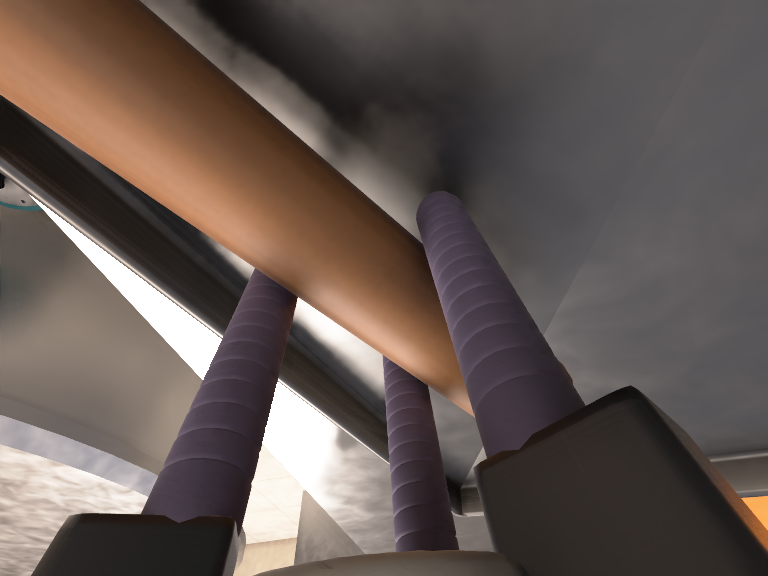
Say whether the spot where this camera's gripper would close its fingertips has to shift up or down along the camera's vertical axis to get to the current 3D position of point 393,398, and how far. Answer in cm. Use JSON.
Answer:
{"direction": "down", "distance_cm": 4.8}

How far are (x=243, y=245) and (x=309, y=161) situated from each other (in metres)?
0.03

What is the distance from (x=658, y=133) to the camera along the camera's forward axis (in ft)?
0.37

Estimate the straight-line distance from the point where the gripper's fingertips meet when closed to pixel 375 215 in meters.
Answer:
0.04

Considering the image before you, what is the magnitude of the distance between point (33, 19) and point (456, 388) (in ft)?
0.44

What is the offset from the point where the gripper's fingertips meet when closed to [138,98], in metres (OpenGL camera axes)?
(-0.048, 0.032, 0.068)

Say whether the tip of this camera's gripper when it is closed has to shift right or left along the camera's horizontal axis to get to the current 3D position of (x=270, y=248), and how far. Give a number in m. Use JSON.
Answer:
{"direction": "left", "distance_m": 0.025}

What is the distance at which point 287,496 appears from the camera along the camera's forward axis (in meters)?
2.56

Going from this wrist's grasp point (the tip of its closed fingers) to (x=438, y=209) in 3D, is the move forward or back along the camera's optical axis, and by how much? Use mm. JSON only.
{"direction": "back", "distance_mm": 36}

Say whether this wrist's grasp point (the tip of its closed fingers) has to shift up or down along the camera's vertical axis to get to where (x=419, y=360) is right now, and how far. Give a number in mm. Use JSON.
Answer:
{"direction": "down", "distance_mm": 31}

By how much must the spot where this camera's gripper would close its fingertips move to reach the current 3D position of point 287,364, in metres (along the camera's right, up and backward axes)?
(-0.051, -0.052, -0.055)

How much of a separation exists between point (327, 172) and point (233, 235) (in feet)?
0.10

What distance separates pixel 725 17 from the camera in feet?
0.30

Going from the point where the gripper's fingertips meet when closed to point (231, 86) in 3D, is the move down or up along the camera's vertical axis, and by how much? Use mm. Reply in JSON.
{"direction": "up", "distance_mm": 42}

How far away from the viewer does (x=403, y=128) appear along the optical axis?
0.12 m

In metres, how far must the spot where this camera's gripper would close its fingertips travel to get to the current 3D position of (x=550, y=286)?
0.08

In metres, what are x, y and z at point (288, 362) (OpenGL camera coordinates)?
(-0.055, -0.043, -0.197)

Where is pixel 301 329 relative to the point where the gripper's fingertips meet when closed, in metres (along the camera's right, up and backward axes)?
(-0.043, -0.032, -0.057)

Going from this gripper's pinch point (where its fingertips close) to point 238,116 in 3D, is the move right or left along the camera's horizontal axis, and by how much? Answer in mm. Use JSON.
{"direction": "left", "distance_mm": 30}

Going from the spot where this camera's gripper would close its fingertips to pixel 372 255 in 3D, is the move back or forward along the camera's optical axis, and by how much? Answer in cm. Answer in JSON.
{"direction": "back", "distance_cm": 4.7}
